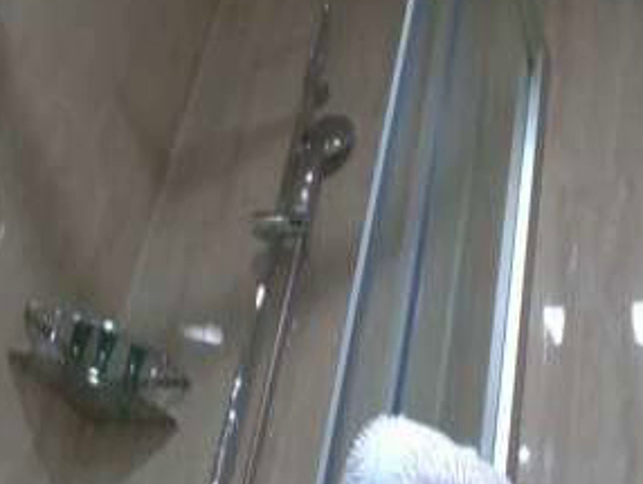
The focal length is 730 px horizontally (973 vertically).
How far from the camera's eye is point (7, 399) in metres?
1.365

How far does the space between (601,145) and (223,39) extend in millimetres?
974

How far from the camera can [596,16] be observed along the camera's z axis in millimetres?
1417

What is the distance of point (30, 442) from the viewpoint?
1.400 meters

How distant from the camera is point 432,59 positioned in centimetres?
99.3

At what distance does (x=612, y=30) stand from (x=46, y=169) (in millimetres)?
1096

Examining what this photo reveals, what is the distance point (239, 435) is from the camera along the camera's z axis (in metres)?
1.344

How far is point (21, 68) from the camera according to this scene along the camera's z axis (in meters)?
1.439

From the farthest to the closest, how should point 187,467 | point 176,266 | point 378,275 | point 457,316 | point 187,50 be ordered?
point 187,50 → point 176,266 → point 187,467 → point 457,316 → point 378,275

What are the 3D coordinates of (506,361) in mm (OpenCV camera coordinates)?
(293, 140, 1121)

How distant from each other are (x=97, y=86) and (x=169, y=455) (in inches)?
23.36

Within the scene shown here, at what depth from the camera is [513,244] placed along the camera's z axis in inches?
48.05

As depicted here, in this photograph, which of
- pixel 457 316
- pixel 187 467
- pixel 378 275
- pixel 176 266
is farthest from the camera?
pixel 176 266

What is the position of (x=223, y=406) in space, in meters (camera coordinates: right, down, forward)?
(-0.179, 0.232, 1.392)

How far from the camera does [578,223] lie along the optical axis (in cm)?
122.9

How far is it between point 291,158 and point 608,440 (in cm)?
80.7

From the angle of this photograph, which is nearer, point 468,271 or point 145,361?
point 468,271

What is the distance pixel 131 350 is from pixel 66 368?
0.113m

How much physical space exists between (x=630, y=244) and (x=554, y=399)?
24.4 cm

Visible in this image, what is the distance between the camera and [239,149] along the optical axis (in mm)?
1678

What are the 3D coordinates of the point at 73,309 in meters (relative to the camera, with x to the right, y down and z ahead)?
(-0.476, 0.103, 1.499)

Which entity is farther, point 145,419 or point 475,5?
point 145,419

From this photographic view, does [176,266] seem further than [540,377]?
Yes
